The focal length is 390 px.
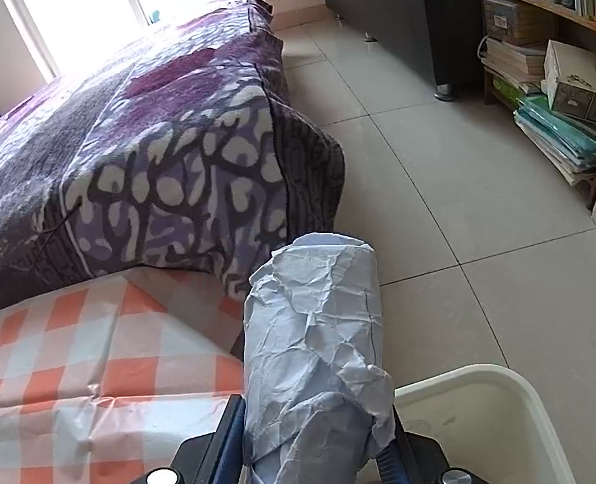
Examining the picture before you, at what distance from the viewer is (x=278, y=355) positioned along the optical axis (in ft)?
0.317

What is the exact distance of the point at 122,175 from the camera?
428mm

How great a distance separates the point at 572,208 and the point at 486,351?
39.6cm

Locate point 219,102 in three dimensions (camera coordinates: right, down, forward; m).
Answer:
(-0.095, -0.172, 0.451)

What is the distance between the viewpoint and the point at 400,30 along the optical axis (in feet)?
3.489

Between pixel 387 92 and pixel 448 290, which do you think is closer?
pixel 448 290

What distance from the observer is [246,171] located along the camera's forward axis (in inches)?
16.55

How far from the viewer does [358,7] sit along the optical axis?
141.0 cm

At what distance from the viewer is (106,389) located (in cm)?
31.2

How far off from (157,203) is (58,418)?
255mm

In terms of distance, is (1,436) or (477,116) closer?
(1,436)

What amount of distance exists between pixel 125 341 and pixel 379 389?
33.8 cm

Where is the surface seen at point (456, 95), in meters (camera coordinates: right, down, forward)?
(0.456, -0.449, 1.037)

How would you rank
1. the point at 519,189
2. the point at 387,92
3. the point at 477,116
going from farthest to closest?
the point at 387,92, the point at 477,116, the point at 519,189

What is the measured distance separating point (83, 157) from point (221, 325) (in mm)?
306

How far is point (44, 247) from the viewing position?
446 millimetres

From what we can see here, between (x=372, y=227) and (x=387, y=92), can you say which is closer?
(x=372, y=227)

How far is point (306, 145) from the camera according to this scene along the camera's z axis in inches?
18.34

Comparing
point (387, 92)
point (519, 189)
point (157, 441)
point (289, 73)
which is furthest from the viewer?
point (289, 73)

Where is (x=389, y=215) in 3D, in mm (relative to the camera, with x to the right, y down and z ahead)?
(178, -56, 754)

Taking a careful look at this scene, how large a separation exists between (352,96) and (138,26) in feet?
5.668

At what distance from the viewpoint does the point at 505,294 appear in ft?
1.851

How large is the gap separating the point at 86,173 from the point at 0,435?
0.327 meters
